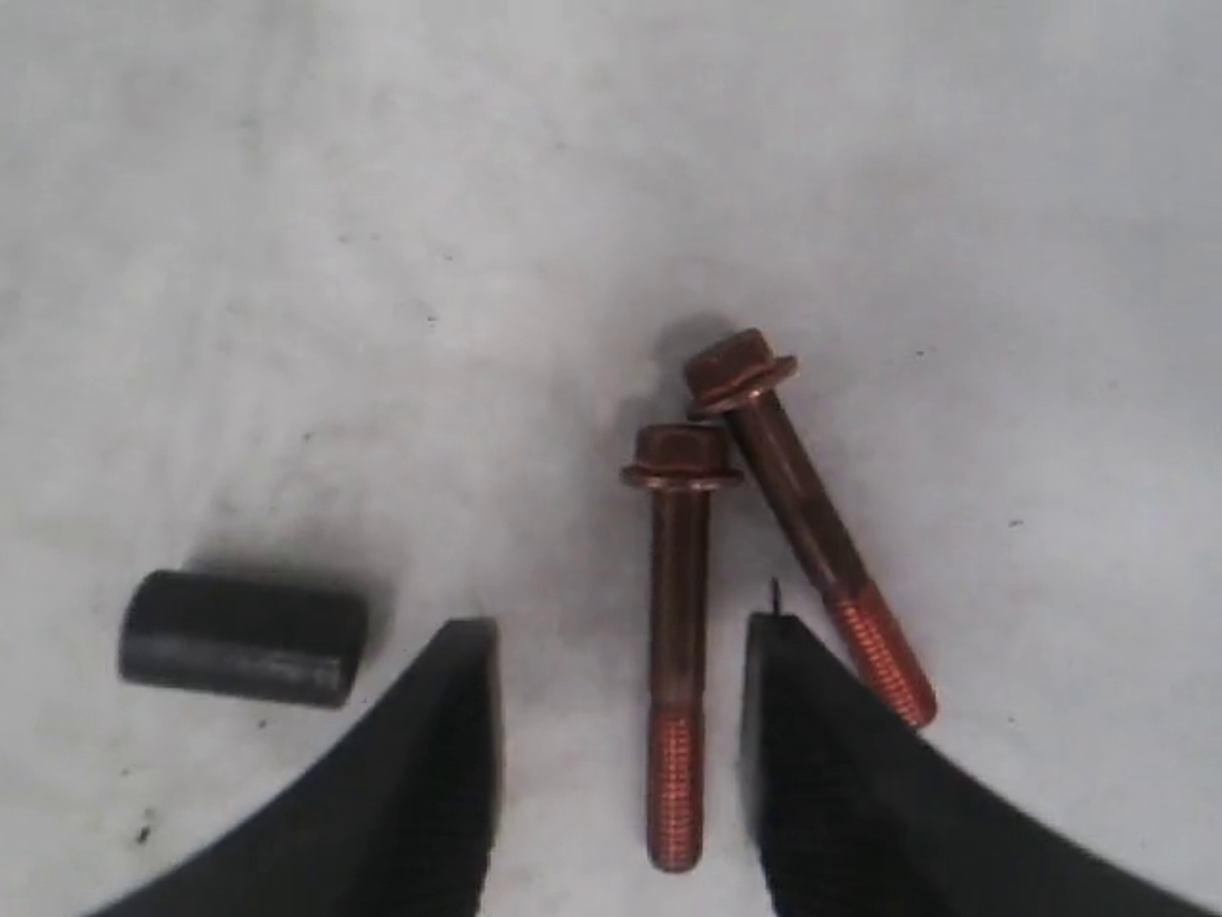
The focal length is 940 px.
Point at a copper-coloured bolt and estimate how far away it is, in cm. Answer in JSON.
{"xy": [680, 467], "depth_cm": 17.3}
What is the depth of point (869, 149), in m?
0.192
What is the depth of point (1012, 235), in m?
0.194
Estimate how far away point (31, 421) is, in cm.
17.1
